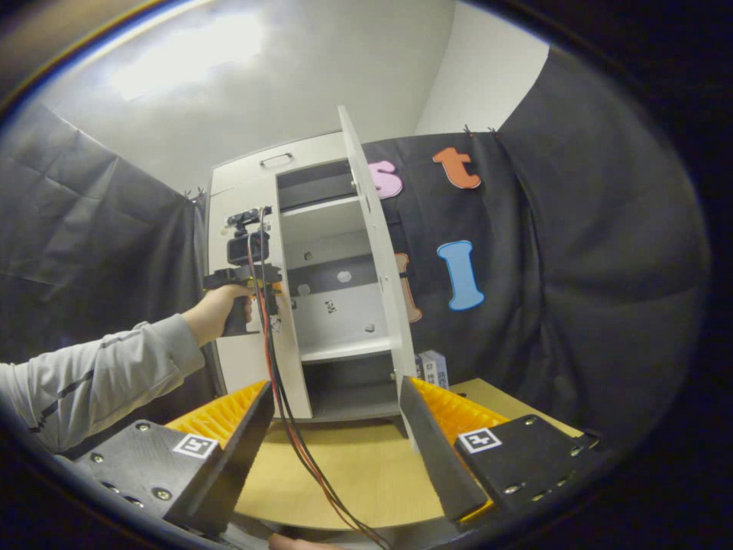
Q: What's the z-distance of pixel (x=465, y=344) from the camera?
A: 943 mm
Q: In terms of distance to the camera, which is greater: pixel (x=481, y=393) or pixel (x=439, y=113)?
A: Pixel (x=439, y=113)
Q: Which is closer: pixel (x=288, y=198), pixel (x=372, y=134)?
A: Pixel (x=288, y=198)
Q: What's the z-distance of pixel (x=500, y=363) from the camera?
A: 935 mm
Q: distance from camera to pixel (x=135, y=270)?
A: 675 mm
